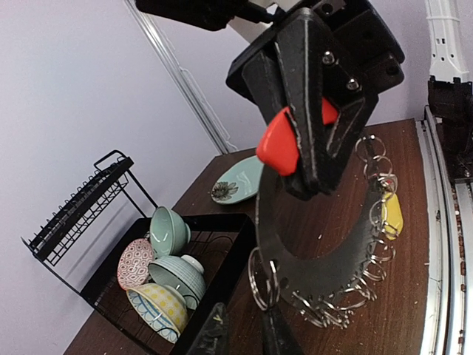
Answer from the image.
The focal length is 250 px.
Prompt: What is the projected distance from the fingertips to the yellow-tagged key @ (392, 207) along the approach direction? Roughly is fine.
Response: 9 cm

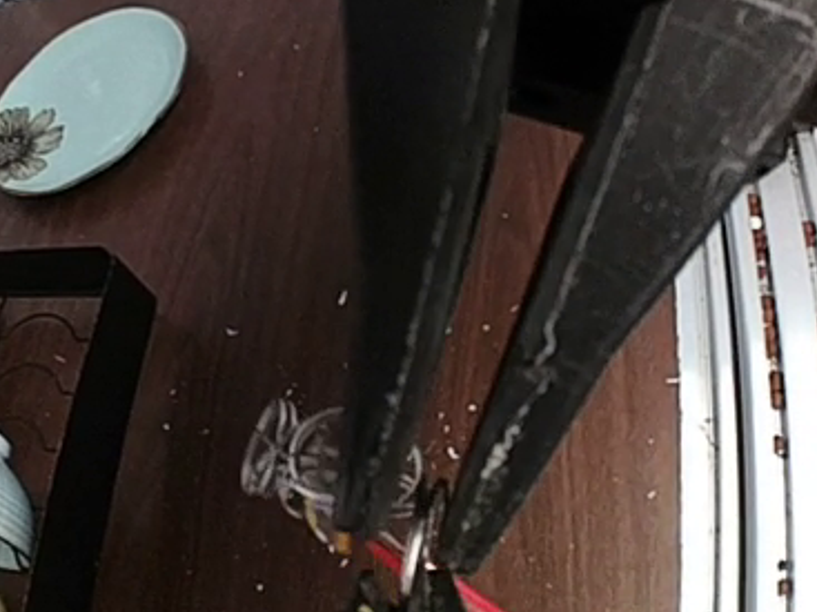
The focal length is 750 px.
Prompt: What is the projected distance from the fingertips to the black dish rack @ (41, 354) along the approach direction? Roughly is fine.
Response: 29 cm

